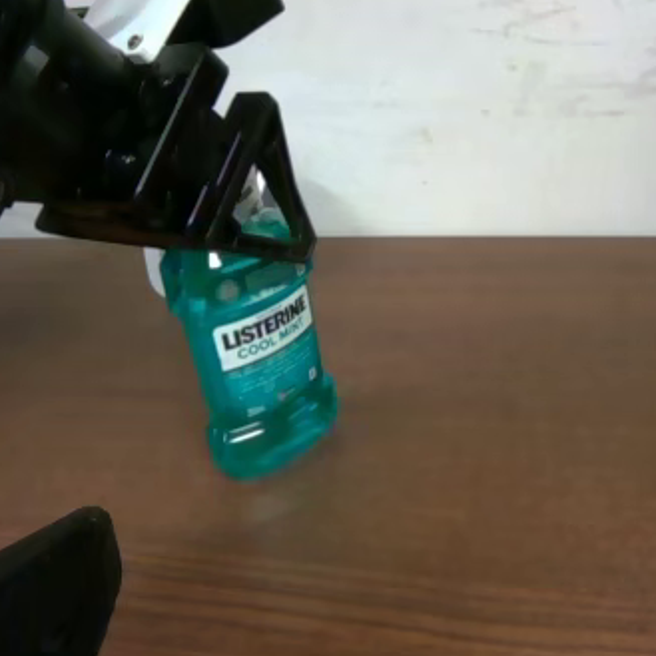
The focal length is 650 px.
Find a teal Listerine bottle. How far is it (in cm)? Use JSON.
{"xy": [240, 300], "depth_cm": 31.8}
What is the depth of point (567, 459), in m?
0.352
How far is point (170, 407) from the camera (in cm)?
41.7
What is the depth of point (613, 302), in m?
0.503
